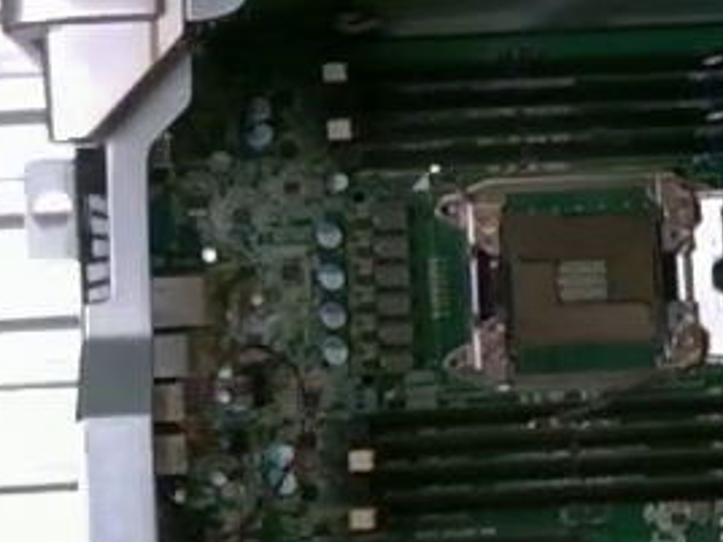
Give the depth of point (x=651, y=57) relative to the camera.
I'd say 40.2 cm.
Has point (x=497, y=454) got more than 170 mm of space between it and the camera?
Yes
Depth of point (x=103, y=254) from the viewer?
It's 24.7 cm away.
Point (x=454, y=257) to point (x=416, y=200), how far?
About 2.5 cm, straight-line.
